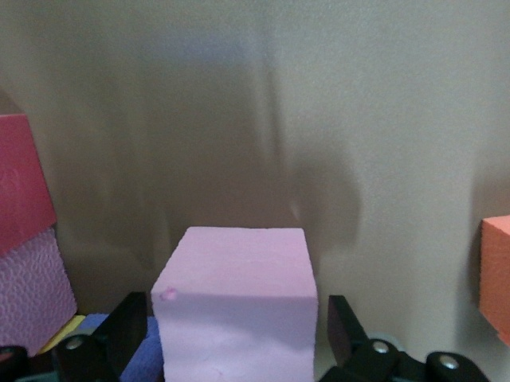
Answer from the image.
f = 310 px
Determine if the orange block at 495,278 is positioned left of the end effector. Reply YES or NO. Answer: NO
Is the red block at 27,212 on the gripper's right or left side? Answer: Left
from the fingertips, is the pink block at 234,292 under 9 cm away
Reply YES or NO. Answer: YES
